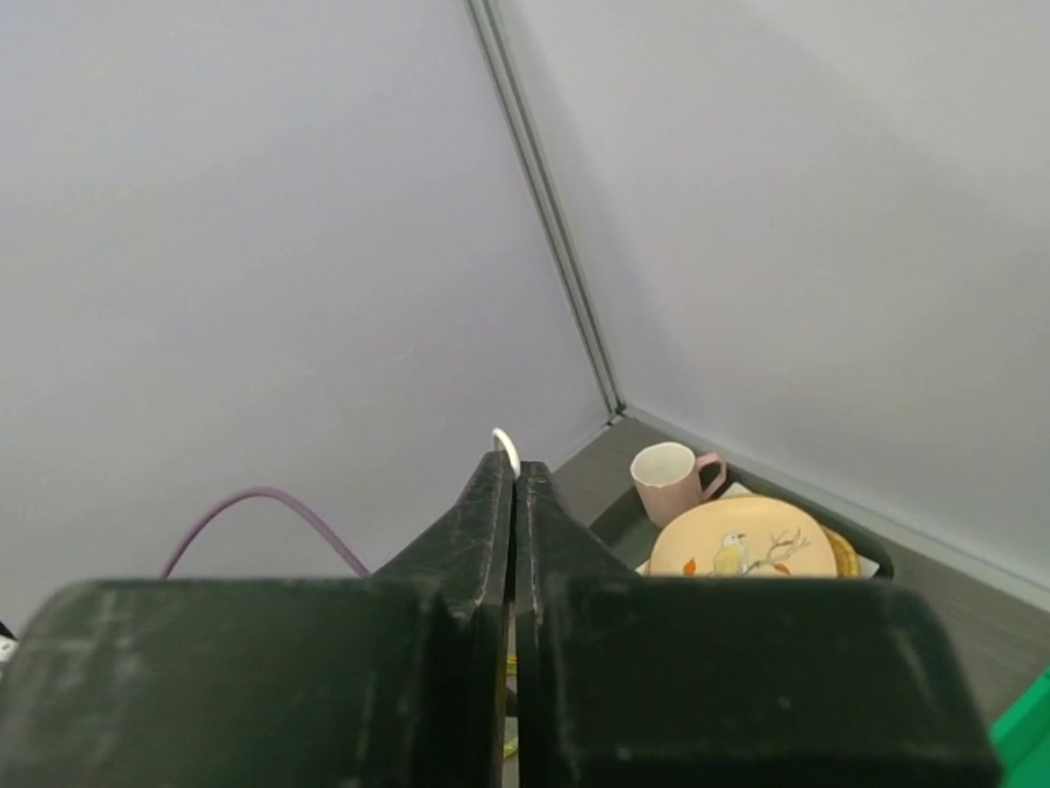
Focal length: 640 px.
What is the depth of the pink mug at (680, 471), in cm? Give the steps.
Actual size ≈ 10.7 cm
Edge pixels: (640, 496), (709, 453)
Apparent size = √((709 − 640)² + (496 − 453)²) = 81 px
Distance = focal length × actual size ÷ apparent size = 640 × 10.7 ÷ 81 = 84.5 cm
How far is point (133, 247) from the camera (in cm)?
71.4
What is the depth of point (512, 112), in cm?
90.7
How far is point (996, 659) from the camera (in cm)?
62.4
